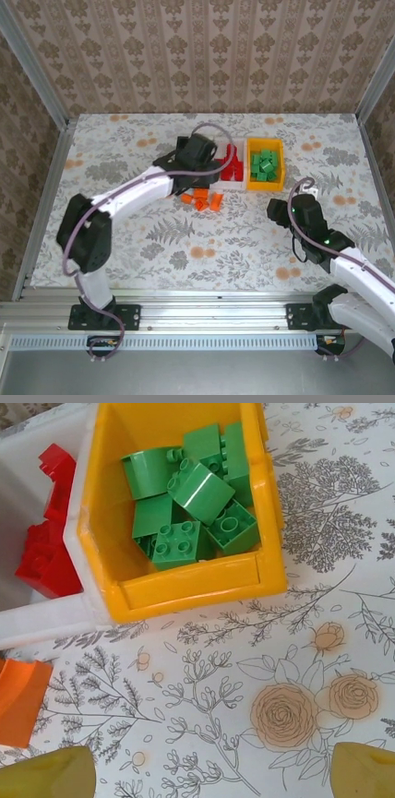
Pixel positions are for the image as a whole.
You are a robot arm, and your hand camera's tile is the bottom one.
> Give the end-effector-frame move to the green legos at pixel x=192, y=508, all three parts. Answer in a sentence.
Move 1.1 centimetres left, 3.8 centimetres up and 19.9 centimetres forward.
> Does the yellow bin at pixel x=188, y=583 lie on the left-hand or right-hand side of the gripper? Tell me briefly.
From what I can see, left.
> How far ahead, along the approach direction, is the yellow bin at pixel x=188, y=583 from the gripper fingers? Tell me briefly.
About 14.9 centimetres, forward only.
